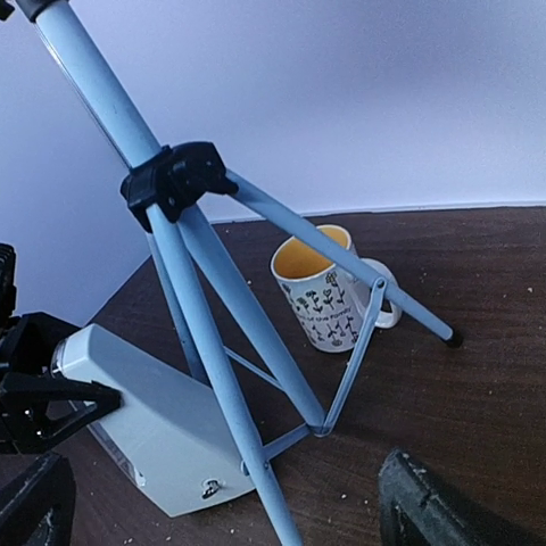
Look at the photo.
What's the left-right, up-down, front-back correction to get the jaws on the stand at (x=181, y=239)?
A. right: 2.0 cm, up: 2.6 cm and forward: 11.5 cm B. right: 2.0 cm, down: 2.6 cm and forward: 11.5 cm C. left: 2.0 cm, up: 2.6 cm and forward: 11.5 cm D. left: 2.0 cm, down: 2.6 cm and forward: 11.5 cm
C. left: 2.0 cm, up: 2.6 cm and forward: 11.5 cm

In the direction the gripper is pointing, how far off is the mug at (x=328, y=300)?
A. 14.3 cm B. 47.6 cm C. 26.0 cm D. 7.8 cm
C. 26.0 cm

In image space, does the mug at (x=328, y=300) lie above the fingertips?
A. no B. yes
B. yes

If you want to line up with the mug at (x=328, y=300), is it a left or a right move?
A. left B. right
B. right

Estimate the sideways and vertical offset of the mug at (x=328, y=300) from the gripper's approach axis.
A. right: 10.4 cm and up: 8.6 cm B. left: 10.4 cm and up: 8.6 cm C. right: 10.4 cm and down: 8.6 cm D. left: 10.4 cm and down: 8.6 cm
C. right: 10.4 cm and down: 8.6 cm

